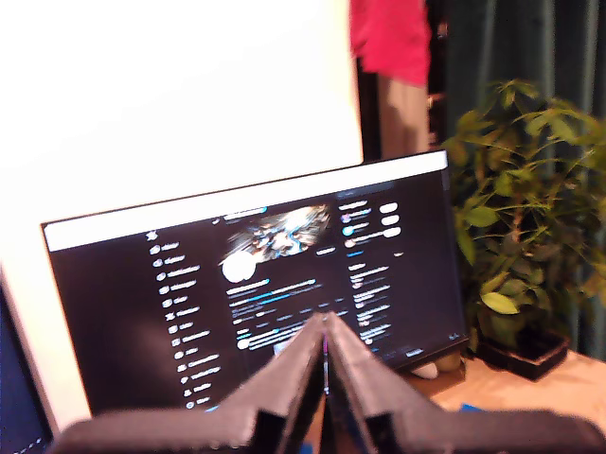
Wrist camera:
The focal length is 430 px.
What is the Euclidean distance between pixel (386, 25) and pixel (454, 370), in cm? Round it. Around 61 centimetres, point to point.
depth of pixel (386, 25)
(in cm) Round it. It's 64 centimetres away.
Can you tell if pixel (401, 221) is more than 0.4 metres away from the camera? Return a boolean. true
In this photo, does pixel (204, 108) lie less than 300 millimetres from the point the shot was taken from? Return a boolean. false
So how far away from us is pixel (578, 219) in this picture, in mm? Its depth is about 758 millimetres.
